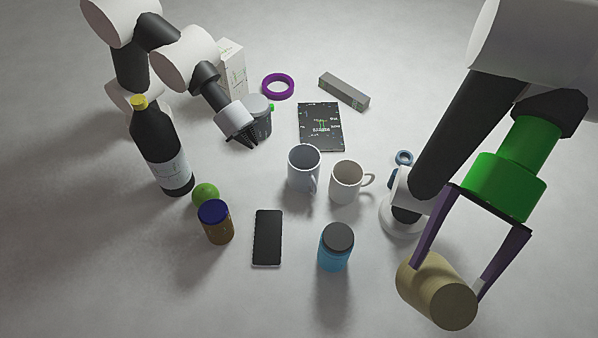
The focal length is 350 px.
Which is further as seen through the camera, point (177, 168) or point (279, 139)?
point (279, 139)

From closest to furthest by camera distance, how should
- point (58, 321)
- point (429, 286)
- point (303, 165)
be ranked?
point (429, 286), point (58, 321), point (303, 165)

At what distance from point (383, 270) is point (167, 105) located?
0.763 meters

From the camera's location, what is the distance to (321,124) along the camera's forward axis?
1.059 meters

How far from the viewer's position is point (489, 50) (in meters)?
0.386

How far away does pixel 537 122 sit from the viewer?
1.390 ft

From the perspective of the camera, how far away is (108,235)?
861 mm

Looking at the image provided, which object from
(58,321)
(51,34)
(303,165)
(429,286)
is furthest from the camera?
(51,34)

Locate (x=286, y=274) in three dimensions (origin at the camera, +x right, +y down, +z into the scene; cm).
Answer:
(-2.9, 24.4, 82.0)

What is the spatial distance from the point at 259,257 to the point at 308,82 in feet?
2.020

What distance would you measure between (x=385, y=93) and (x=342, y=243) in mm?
622

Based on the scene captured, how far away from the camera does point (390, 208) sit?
88.3cm

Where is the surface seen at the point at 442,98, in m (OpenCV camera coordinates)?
(0.467, -0.231, 1.155)

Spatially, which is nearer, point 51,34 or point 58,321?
point 58,321

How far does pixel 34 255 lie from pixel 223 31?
93.2 cm

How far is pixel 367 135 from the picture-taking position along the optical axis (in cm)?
105.8

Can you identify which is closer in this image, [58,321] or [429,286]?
[429,286]

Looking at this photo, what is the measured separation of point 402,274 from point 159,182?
0.632 metres

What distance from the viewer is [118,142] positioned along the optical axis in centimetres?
101.9

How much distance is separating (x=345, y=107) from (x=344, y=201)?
349 millimetres

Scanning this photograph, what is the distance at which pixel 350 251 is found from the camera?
738 millimetres

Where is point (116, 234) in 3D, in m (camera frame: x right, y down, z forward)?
(-0.445, 0.160, 0.863)

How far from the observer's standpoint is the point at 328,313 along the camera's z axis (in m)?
0.775
